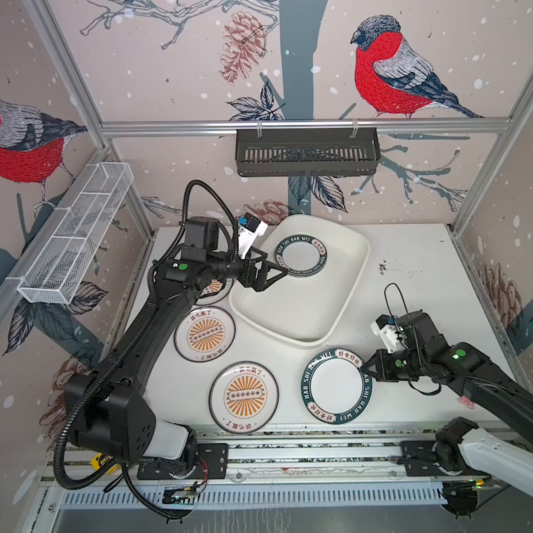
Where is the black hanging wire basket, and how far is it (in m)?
(277, 155), 1.069 m
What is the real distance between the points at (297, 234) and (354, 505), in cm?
79.2
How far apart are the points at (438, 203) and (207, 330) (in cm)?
93.3
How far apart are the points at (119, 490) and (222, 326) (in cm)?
43.8
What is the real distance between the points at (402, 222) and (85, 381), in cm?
113.7
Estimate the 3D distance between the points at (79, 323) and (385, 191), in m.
1.05
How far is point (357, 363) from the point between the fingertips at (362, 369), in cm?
1.8
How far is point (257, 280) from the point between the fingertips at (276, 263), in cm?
10.0
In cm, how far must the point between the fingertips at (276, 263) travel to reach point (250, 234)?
11.3
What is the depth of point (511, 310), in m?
0.97
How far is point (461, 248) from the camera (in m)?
1.23
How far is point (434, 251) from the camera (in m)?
1.17
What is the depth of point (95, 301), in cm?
96.1
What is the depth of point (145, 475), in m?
0.73
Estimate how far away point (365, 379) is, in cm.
77.4
